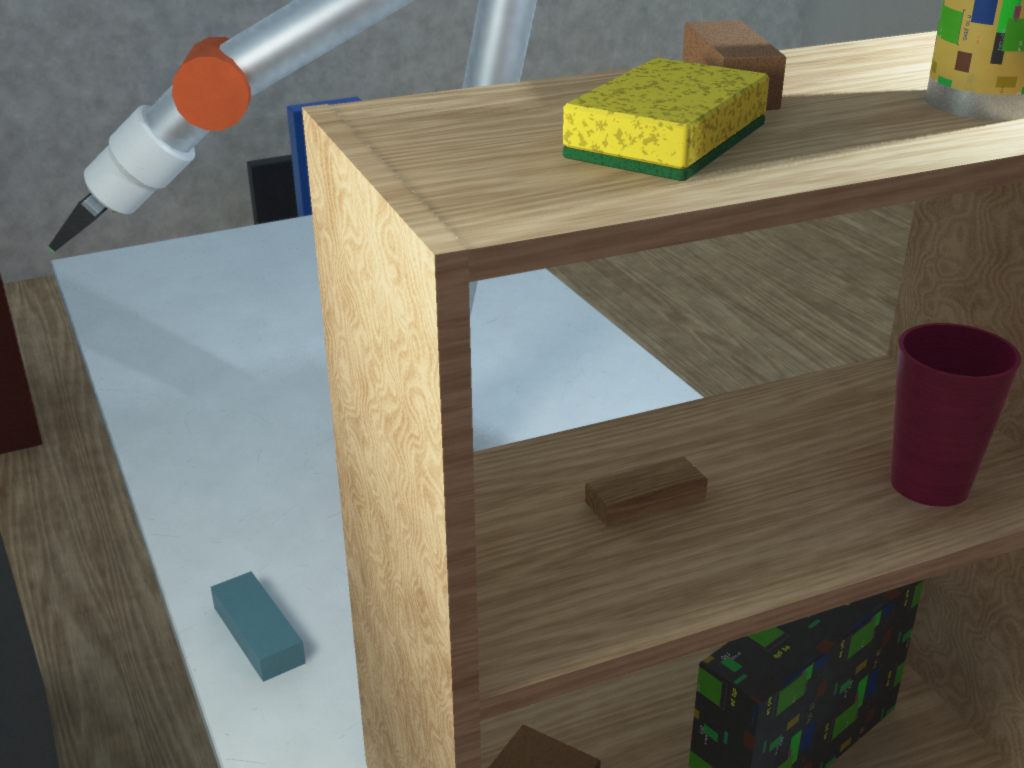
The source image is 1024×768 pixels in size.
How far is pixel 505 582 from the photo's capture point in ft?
2.46

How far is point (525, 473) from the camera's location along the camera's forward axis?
0.86m

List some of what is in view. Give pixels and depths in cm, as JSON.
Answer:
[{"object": "block", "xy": [645, 490], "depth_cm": 80.5}]

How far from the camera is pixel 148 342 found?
1664 millimetres

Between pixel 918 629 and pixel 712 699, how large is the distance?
0.29 meters

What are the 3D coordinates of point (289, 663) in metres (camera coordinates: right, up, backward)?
(-0.211, -0.265, -1.089)

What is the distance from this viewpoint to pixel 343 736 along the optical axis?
1022 millimetres

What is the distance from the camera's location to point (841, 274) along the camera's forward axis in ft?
13.08

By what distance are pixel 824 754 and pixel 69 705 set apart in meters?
1.76

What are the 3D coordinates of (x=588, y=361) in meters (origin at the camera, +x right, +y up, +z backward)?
(0.107, 0.032, -1.611)

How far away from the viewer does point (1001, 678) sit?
959 millimetres

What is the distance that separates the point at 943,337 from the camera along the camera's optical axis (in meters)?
0.82

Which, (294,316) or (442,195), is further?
(294,316)

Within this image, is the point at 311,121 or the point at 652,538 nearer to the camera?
the point at 311,121

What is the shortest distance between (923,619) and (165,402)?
38.47 inches

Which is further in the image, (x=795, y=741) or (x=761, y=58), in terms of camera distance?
(x=795, y=741)

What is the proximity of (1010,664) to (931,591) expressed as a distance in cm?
9.6

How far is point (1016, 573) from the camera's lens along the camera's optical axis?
0.92m
